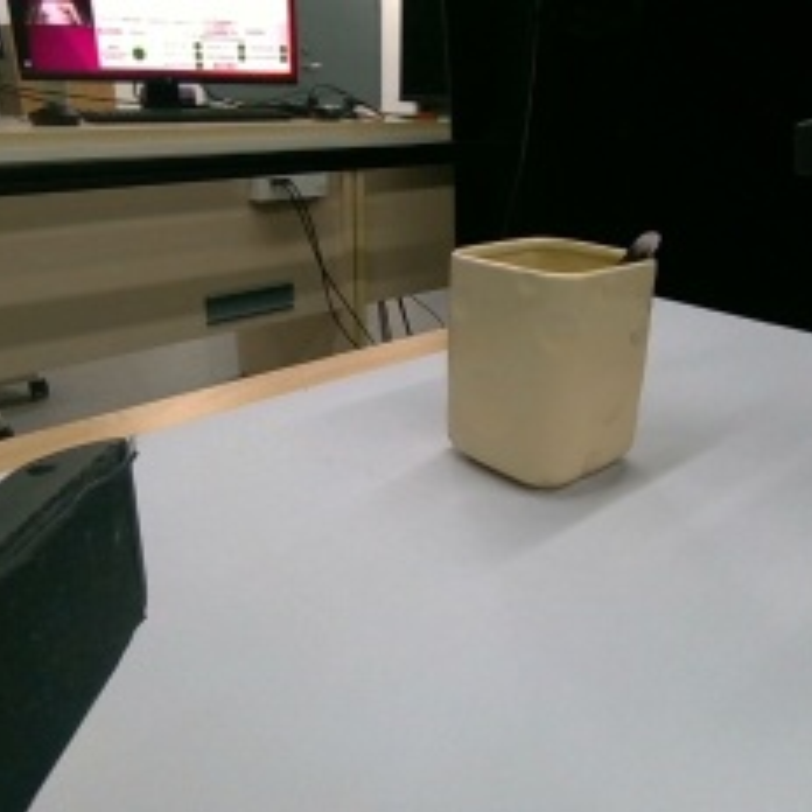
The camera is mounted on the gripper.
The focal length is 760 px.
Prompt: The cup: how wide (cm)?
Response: 9.7 cm

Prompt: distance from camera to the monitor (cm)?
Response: 163.1 cm

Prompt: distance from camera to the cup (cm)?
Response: 34.4 cm

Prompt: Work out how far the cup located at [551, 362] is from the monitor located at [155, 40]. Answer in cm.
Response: 163.9 cm

